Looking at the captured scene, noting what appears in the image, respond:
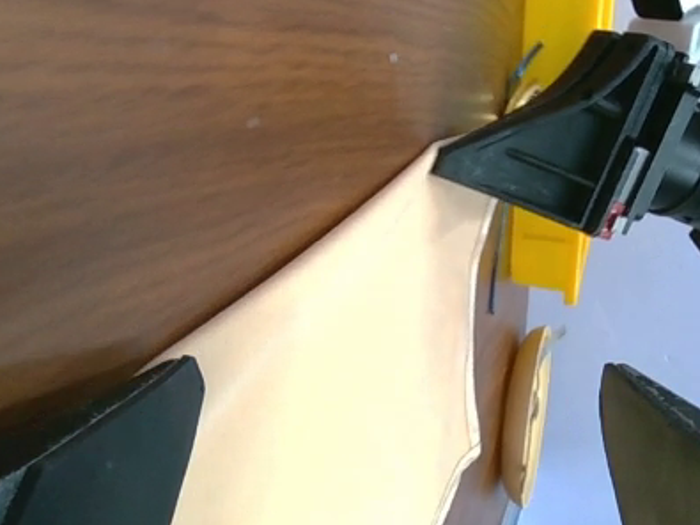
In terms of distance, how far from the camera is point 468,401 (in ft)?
1.54

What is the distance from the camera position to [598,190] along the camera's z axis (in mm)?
336

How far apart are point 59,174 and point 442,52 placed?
25.4 cm

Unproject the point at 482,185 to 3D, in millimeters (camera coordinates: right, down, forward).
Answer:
(66, -38, 338)

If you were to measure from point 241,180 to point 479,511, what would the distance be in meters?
0.51

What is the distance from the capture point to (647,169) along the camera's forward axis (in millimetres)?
327

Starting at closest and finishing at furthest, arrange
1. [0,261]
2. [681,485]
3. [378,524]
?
[681,485]
[0,261]
[378,524]

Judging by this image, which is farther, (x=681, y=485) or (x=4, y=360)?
(x=4, y=360)

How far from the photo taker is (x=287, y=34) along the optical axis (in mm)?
197

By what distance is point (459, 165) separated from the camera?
33.4 centimetres

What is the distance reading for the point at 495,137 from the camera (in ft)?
1.08

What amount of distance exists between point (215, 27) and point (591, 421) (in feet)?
2.70

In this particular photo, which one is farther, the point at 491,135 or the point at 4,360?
the point at 491,135

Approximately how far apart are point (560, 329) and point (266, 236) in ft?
2.37

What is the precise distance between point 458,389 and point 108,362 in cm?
32.9

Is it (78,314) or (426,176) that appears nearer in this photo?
(78,314)

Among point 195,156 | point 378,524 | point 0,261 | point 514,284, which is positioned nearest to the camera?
point 0,261

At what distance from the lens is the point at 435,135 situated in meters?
0.34

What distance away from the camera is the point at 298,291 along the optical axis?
8.50 inches

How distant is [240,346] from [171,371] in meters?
0.05

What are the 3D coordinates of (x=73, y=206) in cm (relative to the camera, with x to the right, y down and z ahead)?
(-4.9, -1.0, 13.1)

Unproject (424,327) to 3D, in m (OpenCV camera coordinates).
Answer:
(0.039, 0.033, 0.357)

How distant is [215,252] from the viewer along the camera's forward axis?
174 mm
